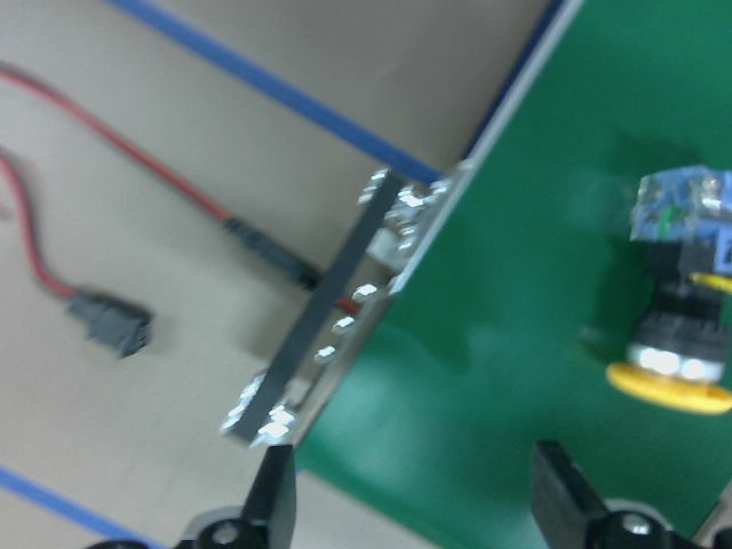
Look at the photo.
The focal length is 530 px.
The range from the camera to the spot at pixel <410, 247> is 19.8 cm.
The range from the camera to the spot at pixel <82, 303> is 24.8 cm.
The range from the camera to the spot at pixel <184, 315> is 26.1 cm.
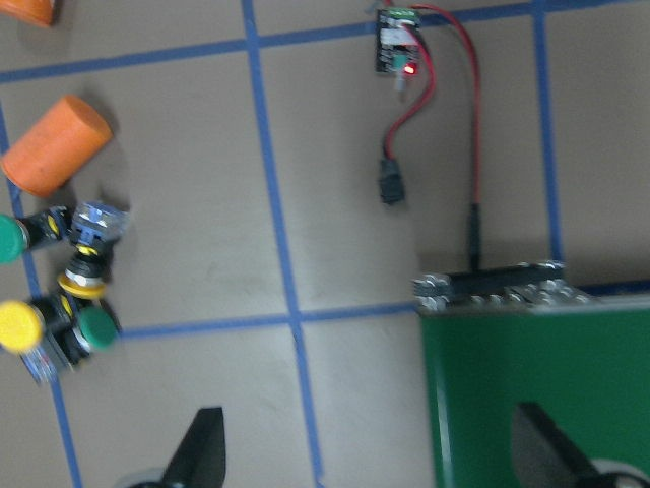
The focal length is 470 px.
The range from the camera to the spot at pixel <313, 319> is 43.4 cm.
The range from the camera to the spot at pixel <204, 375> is 44.9 cm.
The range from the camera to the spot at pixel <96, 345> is 42.3 cm.
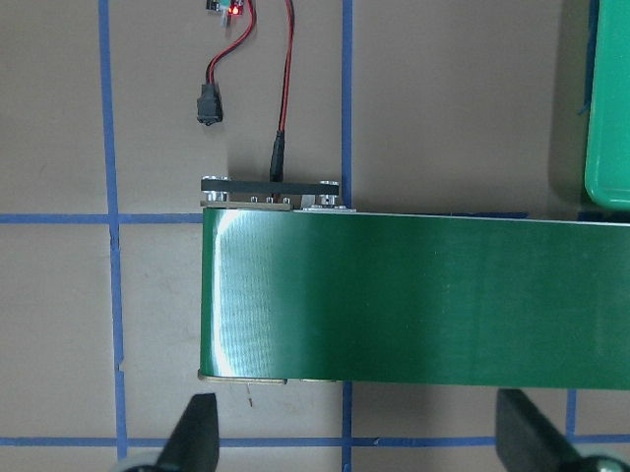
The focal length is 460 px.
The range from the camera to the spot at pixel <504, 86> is 47.0 cm.
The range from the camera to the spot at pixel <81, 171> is 46.6 cm.
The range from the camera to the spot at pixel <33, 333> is 47.6 cm.
